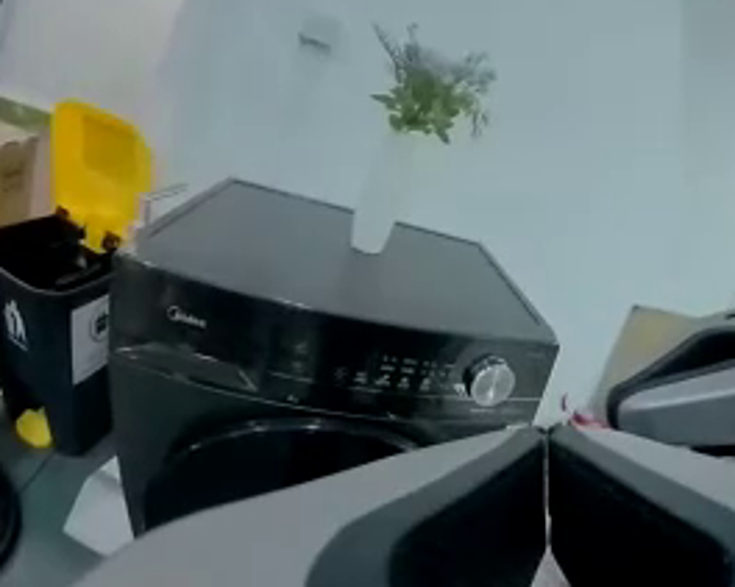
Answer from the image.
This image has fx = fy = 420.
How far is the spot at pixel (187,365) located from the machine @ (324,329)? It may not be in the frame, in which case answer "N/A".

approximately 0.6 ft

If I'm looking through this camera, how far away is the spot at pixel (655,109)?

approximately 3.5 ft

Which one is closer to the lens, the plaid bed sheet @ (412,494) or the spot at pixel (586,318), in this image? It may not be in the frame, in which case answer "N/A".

N/A

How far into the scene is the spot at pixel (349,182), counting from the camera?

approximately 4.0 ft

